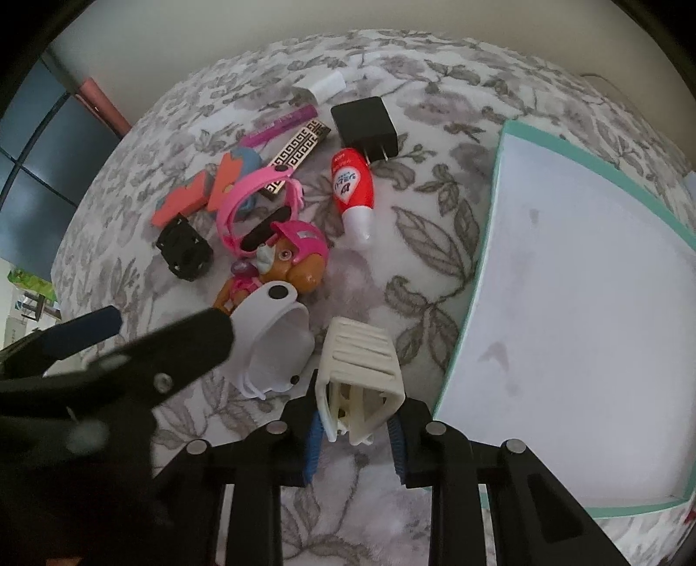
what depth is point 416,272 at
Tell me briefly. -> Depth: 15.2 cm.
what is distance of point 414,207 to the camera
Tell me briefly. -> 16.4 cm.
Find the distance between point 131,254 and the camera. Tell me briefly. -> Roughly 22.3 cm from the viewpoint.
